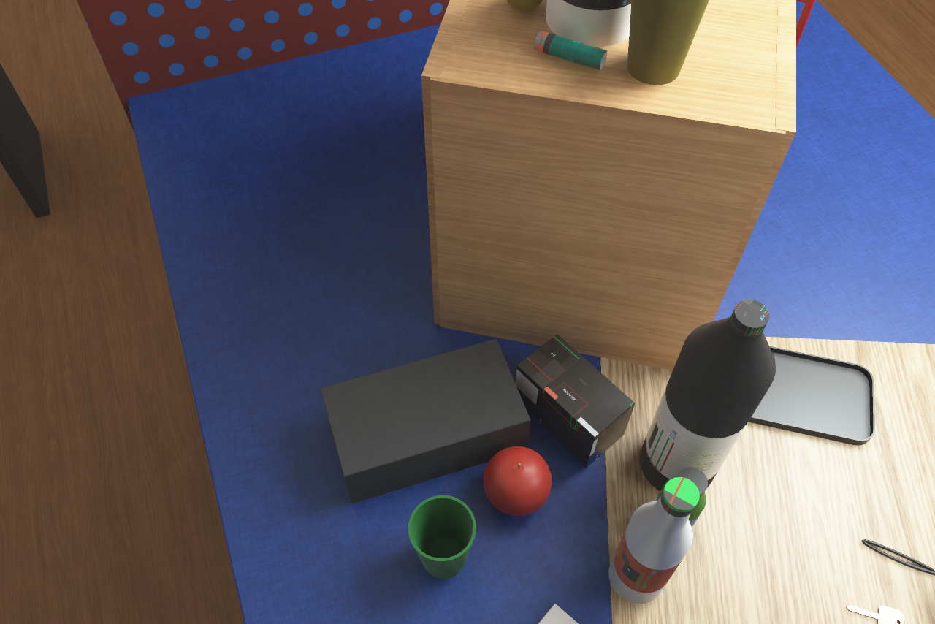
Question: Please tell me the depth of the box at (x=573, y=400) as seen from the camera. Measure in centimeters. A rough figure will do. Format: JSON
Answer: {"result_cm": 94}

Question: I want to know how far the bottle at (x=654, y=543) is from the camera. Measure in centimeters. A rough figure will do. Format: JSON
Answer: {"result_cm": 77}

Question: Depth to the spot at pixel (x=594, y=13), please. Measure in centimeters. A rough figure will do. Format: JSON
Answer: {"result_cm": 76}

